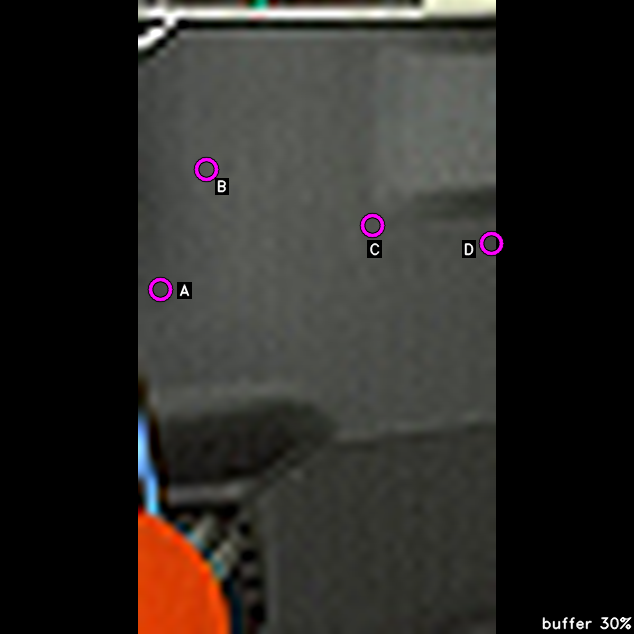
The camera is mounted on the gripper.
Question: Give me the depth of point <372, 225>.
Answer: 0.444 meters

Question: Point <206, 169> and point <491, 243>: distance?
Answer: 0.158 meters

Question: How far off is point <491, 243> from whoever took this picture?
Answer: 0.459 meters

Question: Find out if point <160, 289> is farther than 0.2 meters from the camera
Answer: Yep

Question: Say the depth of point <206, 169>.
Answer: 0.420 meters

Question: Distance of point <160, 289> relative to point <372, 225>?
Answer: 0.114 meters

